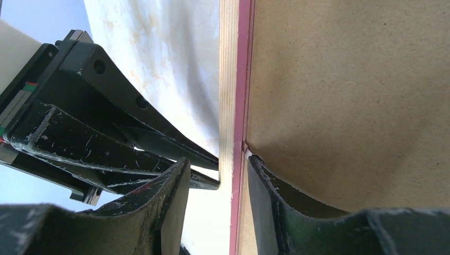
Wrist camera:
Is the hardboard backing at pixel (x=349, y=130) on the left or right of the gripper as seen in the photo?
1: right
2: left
1
